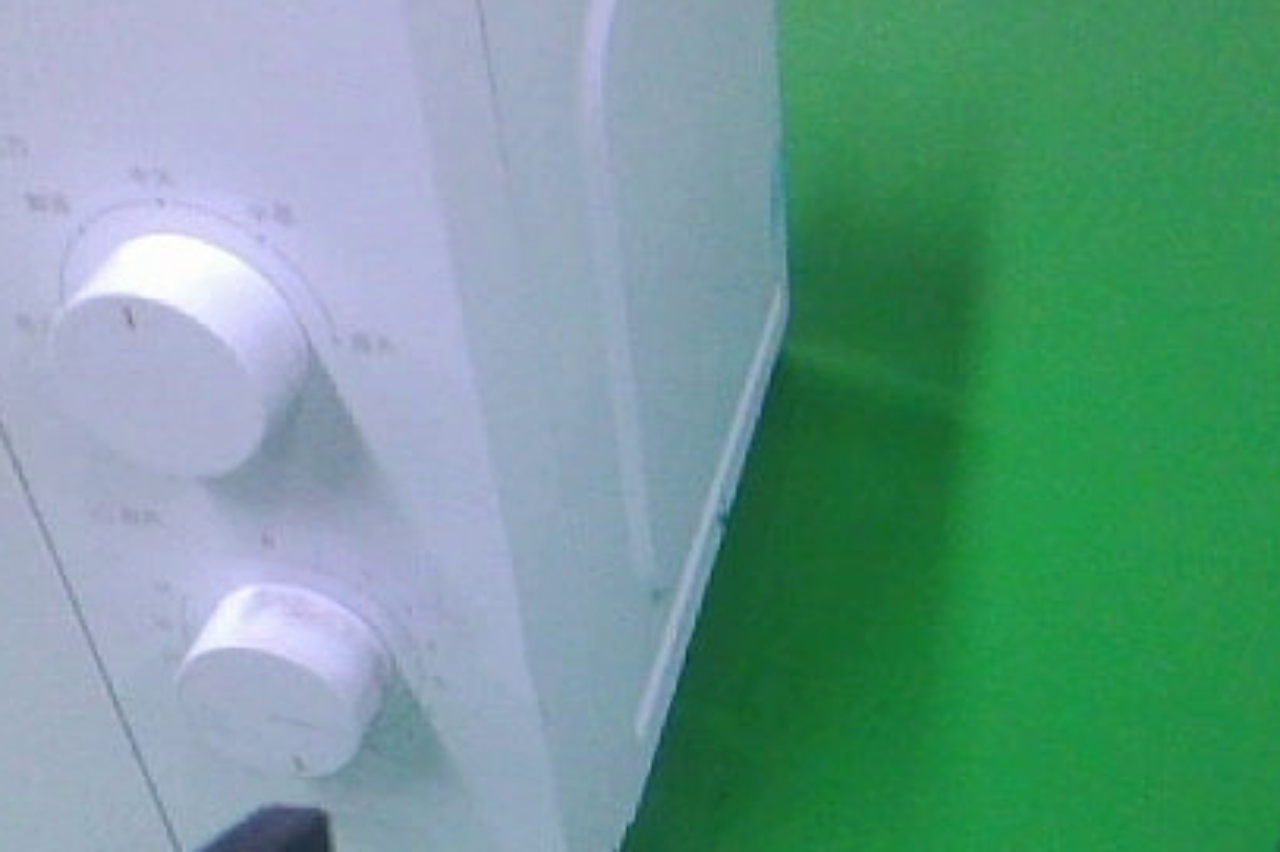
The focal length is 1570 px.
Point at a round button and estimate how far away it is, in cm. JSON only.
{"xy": [180, 356], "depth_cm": 25.1}
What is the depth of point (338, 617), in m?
0.30
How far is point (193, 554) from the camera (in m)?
0.30
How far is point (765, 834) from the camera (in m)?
0.41
